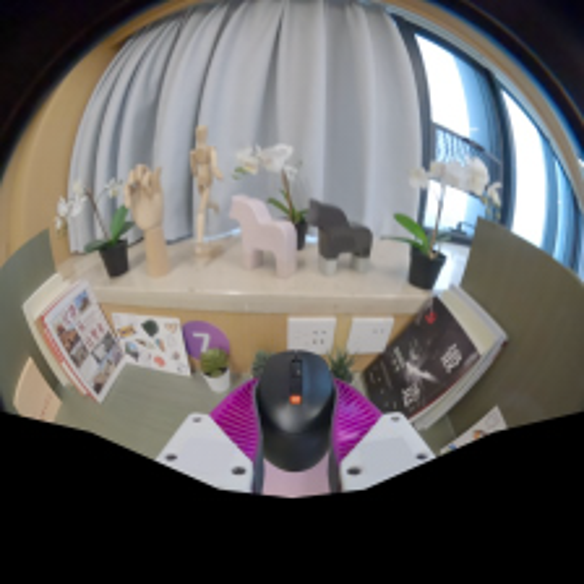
> From this vantage point, how far off is the spot at (243, 423)?
9.4cm
> Could you estimate how far the spot at (342, 157) is from the camera?
61.4cm
> Who's closer to the camera, the spot at (155, 408) or the spot at (131, 155)?
The spot at (155, 408)
> Estimate the distance that separates the spot at (368, 392) and the spot at (243, 423).
42.6cm
> I want to know how far the spot at (155, 408) is from the spot at (342, 157).
84.2cm
> How far back from the lens is the spot at (368, 392)?
44.2cm
